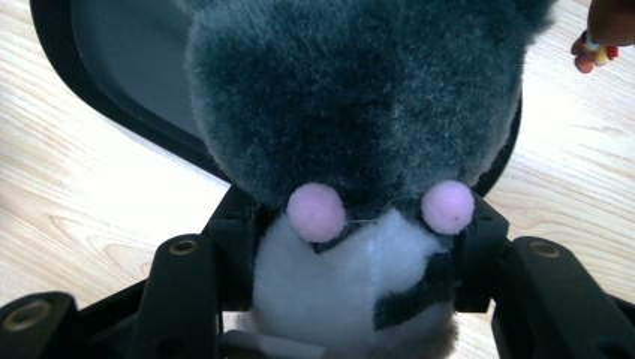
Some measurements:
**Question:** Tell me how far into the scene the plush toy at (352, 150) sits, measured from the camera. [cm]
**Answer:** About 6.6 cm.

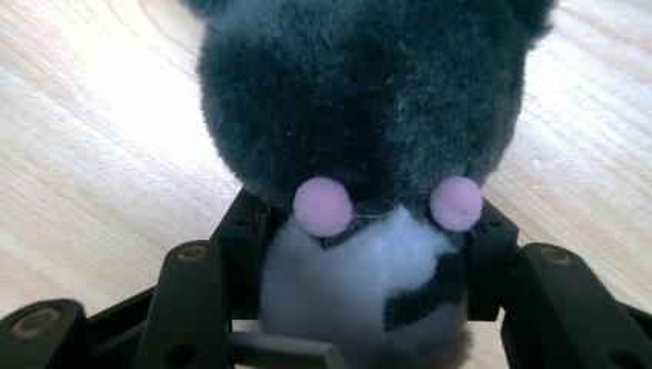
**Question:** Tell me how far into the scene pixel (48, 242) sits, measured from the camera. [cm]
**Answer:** About 12.6 cm.

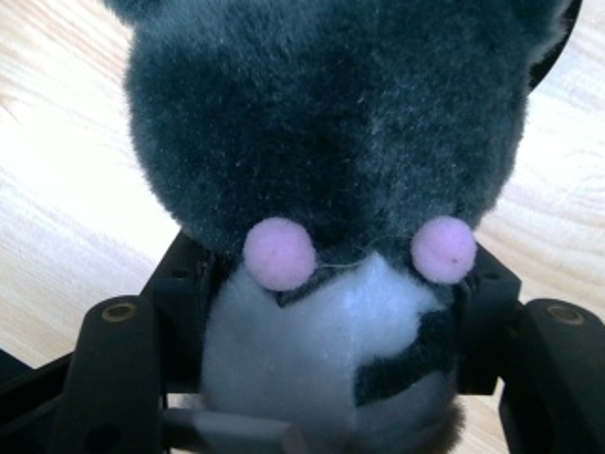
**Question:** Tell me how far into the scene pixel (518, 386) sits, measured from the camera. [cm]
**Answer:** About 7.0 cm.

